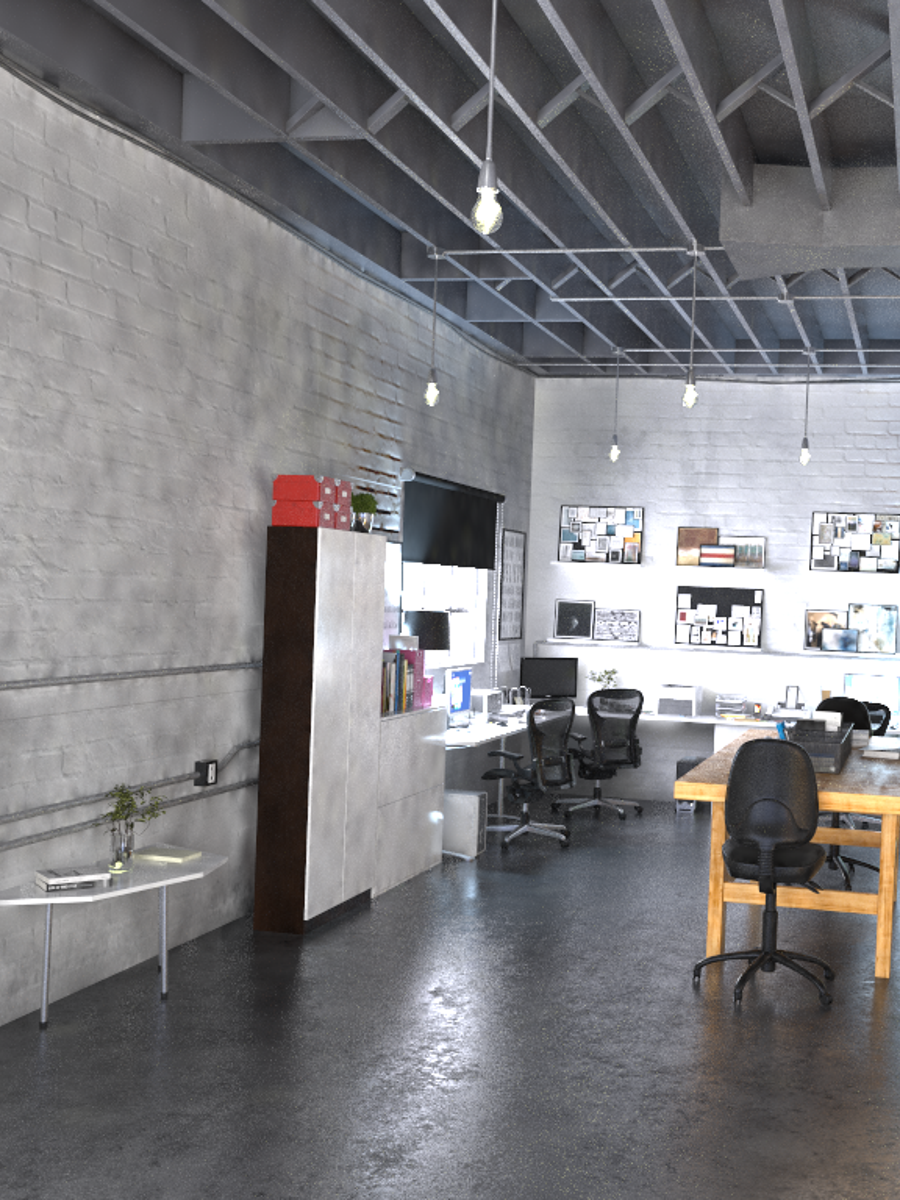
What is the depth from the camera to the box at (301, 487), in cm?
704.8
